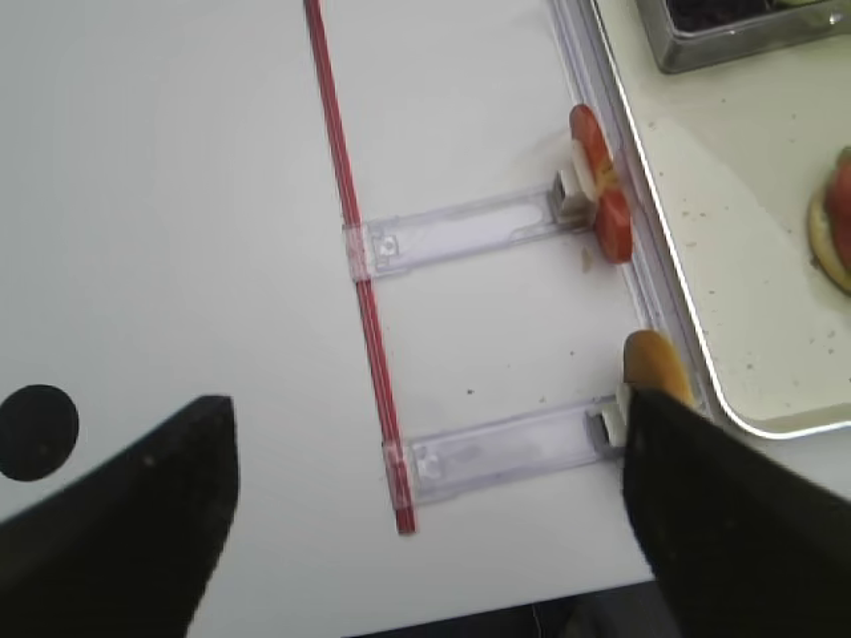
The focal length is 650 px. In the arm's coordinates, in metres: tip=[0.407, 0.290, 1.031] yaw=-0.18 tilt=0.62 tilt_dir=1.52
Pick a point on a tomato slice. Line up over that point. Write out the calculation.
Tomato slice: pixel (613, 226)
Going straight down, the gripper lands at: (465, 442)
Offset right in the picture ~ 0.083 m
Offset up in the picture ~ 0.113 m
Picture right, in the arm's axes = (cos(yaw), sin(yaw)) = (cos(-0.18), sin(-0.18)) = (0.984, -0.179)
Picture up, in the arm's axes = (-sin(yaw), cos(yaw)) = (0.179, 0.984)
Move = offset right * picture right + offset up * picture up = 0.083 * (0.984, -0.179) + 0.113 * (0.179, 0.984) = (0.102, 0.096) m
Target = tip + move = (0.407, 0.290) + (0.102, 0.096) = (0.509, 0.386) m
Length of the move = sqrt(0.102**2 + 0.096**2) = 0.140 m
Lined up already (within 0.02 m)? 0.140 >= 0.02, so no
